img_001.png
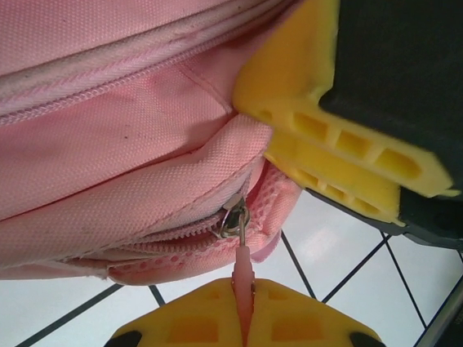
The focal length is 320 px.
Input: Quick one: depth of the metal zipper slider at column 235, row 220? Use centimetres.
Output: ~10.4 centimetres.
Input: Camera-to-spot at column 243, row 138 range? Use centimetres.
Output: ~9.5 centimetres.
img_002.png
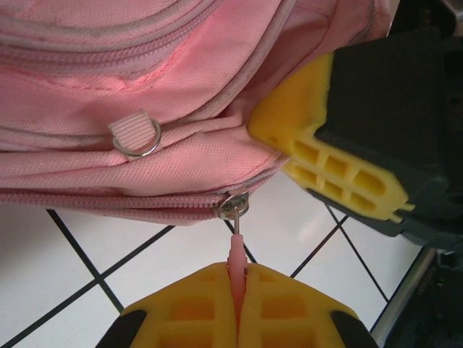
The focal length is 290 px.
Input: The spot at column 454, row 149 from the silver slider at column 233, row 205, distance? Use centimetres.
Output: ~6.9 centimetres.
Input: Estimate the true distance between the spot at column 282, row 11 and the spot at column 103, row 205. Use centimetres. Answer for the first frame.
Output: ~8.0 centimetres.
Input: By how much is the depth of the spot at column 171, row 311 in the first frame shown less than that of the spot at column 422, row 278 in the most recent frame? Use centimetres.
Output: 25.0 centimetres.
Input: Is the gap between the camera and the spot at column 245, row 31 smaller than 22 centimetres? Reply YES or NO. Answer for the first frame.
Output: YES.
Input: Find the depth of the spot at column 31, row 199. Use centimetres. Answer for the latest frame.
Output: ~9.2 centimetres.
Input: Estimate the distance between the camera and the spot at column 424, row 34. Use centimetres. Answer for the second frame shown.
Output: ~9.1 centimetres.
